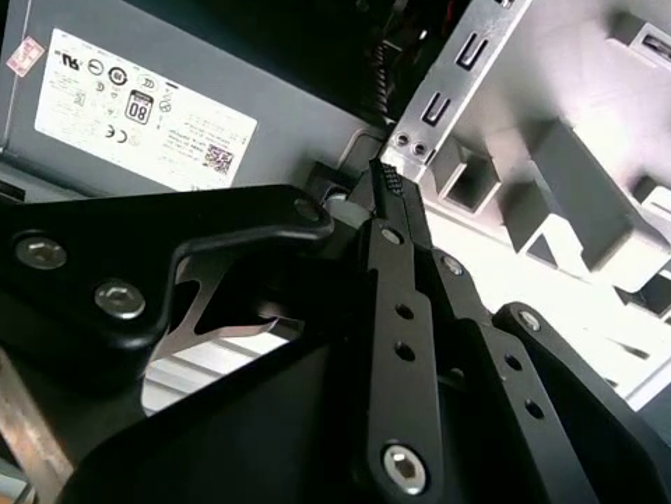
Could you figure out which of the point at (387, 403) and the point at (270, 216) is farther away?
A) the point at (270, 216)
B) the point at (387, 403)
Answer: A
Could you figure out which of the point at (176, 175) and the point at (155, 262) is farther away?
A) the point at (176, 175)
B) the point at (155, 262)
Answer: A
Could you figure out which of the point at (224, 469) and the point at (385, 83) is farther away?
A) the point at (224, 469)
B) the point at (385, 83)
Answer: B
Using depth, how far is the point at (270, 216) from the point at (176, 175)?
A) 13 cm
B) 4 cm
C) 2 cm
D) 7 cm
Answer: A
Quick sanity check: the point at (386, 189) more than 6 cm out from the camera?
A) No
B) Yes
Answer: B
